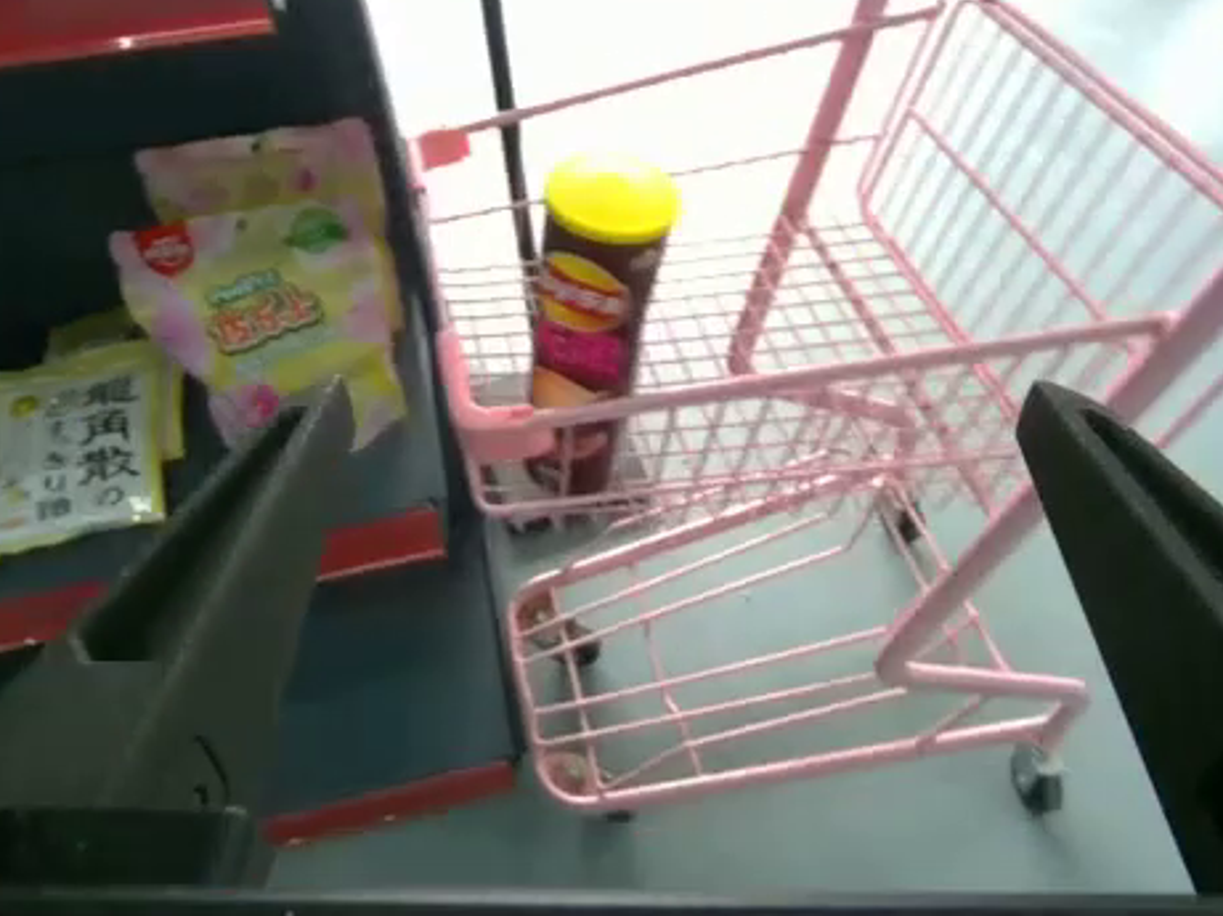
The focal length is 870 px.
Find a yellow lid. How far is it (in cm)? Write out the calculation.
Location: (608, 189)
Edge pixels: (547, 199), (677, 199)
Apparent size = 677 - 547 = 130 px
Actual size ≈ 6.3 cm
Distance = focal length * actual size / apparent size = 870 * 6.3 / 130 = 42.2 cm
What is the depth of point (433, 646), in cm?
100.2
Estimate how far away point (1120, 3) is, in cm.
251.1
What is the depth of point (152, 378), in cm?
72.7
